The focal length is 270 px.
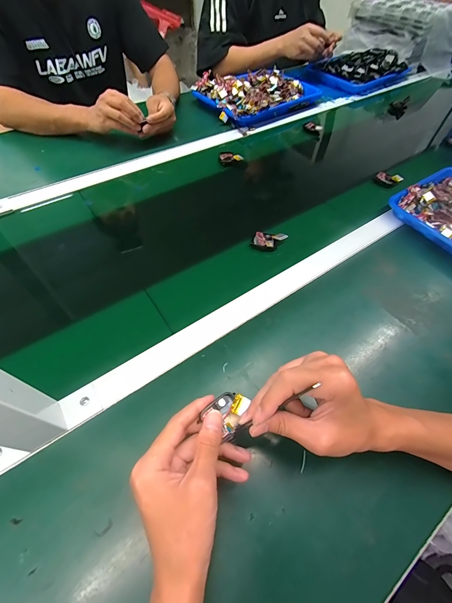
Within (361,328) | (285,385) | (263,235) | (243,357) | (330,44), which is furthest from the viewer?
(330,44)

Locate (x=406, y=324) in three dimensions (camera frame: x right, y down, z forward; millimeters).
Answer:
(270, 34, 411)

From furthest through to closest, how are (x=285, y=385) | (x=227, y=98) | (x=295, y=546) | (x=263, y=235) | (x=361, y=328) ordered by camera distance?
1. (x=227, y=98)
2. (x=263, y=235)
3. (x=361, y=328)
4. (x=295, y=546)
5. (x=285, y=385)

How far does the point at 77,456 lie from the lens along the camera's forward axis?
0.965 ft

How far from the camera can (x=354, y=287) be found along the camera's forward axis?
0.447 m

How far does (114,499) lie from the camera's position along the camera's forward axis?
280 millimetres

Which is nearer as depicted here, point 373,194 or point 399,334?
point 399,334

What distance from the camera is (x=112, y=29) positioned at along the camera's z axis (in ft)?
2.435

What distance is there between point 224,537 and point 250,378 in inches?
6.38

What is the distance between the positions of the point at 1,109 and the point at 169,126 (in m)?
0.392

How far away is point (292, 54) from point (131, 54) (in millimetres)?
489

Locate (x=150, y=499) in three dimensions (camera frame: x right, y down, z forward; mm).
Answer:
(-60, 156, 216)

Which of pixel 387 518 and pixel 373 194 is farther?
pixel 373 194

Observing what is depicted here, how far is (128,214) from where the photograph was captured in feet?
3.585

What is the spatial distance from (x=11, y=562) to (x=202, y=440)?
0.205m

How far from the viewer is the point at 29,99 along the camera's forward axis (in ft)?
2.083

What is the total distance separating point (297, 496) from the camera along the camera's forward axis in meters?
0.288

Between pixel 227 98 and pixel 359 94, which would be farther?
pixel 359 94

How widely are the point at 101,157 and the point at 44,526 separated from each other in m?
0.740

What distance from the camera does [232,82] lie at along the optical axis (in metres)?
0.747

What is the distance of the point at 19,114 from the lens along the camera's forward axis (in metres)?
0.647

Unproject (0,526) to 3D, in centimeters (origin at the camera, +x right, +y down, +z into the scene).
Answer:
(-21.6, 21.5, 26.3)

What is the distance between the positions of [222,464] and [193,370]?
0.119 meters
